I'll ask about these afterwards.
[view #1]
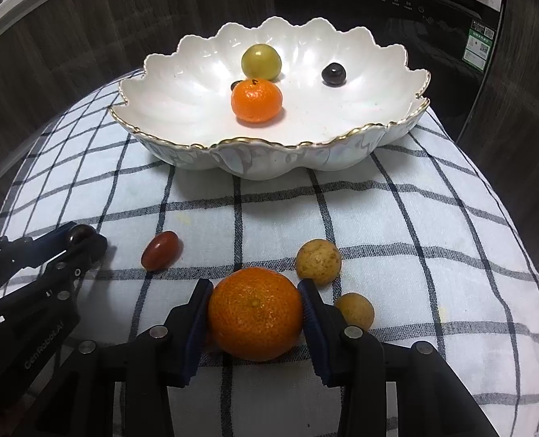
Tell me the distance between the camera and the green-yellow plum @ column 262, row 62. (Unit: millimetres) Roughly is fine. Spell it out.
two hundred forty-two millimetres
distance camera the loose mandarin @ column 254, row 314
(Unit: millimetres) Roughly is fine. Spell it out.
ninety-three millimetres
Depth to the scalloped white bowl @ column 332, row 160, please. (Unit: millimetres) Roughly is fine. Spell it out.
one hundred forty-one millimetres
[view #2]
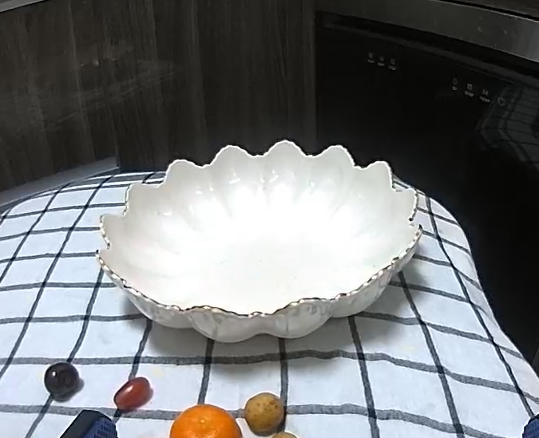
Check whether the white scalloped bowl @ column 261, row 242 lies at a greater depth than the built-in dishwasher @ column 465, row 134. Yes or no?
no
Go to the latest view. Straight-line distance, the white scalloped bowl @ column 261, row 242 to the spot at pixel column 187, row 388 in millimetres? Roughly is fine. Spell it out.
one hundred ninety-three millimetres
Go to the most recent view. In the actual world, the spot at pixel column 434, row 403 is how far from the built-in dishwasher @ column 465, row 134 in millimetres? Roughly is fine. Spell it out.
four hundred fifty-six millimetres
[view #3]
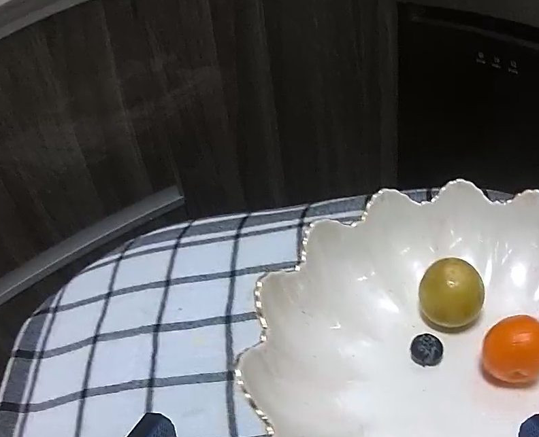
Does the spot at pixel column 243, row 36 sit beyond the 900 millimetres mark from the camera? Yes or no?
no
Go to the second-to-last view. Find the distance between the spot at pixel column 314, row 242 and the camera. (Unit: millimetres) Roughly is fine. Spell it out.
four hundred ninety-eight millimetres
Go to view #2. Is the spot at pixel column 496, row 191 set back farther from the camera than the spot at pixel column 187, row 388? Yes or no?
yes
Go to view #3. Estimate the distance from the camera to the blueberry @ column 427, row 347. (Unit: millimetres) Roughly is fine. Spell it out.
two hundred forty-nine millimetres
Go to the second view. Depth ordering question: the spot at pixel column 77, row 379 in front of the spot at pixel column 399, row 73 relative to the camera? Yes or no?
yes
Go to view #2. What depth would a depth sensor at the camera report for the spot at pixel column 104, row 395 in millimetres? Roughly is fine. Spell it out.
three hundred forty-seven millimetres
